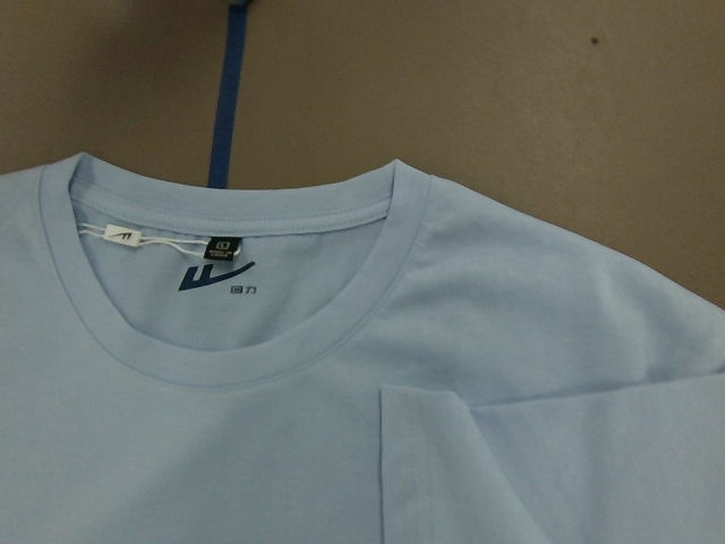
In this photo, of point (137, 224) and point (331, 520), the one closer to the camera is point (331, 520).
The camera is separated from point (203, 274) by 25.4 cm.
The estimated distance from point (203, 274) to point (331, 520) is 12.7 cm.
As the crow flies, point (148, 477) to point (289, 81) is 20.4 cm.
